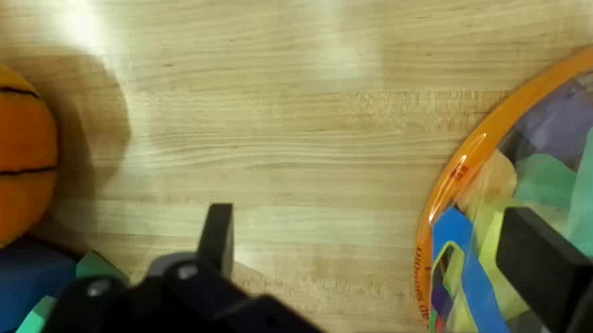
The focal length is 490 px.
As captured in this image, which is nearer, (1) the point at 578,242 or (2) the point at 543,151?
(1) the point at 578,242

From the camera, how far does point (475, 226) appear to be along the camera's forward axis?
248 millimetres

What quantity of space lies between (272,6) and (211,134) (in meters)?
0.092

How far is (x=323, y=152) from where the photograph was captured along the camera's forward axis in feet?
1.044

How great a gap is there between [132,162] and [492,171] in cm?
23.4

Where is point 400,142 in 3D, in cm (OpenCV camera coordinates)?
(6.5, -1.5, 30.9)

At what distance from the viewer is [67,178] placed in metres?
0.354

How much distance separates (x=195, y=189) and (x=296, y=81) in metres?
0.105

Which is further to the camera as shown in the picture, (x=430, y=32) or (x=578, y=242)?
(x=430, y=32)

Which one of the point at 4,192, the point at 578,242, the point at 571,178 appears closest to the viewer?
the point at 578,242

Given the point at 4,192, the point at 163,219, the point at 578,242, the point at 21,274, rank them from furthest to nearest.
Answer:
the point at 163,219 > the point at 21,274 > the point at 4,192 > the point at 578,242

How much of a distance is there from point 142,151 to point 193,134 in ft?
0.135

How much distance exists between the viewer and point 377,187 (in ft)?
1.046

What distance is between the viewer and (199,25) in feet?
1.013

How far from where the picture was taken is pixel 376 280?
0.336m

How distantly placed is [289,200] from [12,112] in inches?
7.09

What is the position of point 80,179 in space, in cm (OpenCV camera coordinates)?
(-15.9, 0.9, 35.2)

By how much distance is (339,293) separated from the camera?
1.128 feet

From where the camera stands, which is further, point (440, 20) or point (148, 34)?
point (148, 34)

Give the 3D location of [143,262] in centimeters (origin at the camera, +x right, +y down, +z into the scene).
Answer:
(-11.5, 7.3, 36.3)

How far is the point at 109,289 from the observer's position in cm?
10.3

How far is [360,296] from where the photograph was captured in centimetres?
34.2

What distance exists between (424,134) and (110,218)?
231 millimetres
